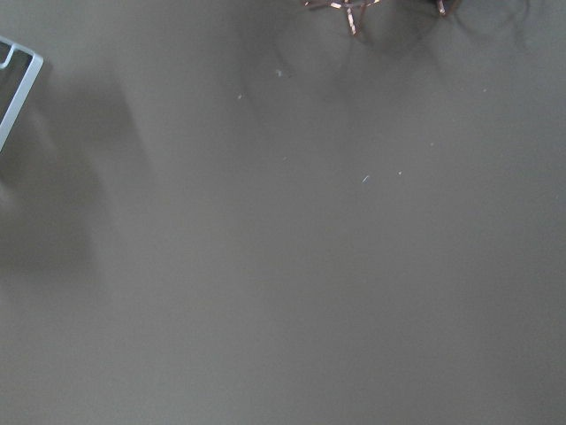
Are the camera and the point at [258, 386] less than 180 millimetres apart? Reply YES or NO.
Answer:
NO
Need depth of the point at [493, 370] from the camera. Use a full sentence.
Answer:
The depth at the point at [493, 370] is 377 millimetres.
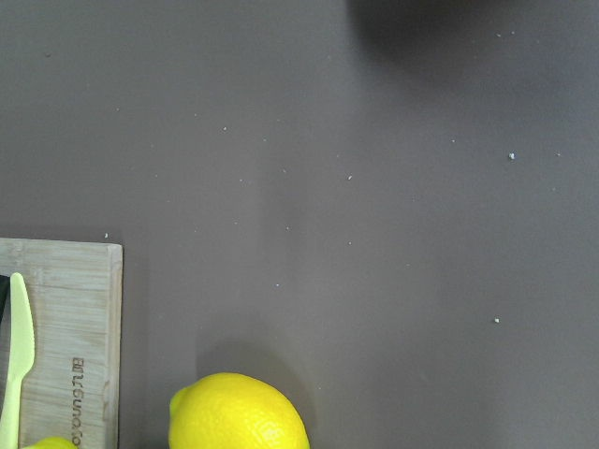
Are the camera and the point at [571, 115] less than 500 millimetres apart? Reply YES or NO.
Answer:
YES
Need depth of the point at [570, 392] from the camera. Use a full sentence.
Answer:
The depth at the point at [570, 392] is 255 millimetres.
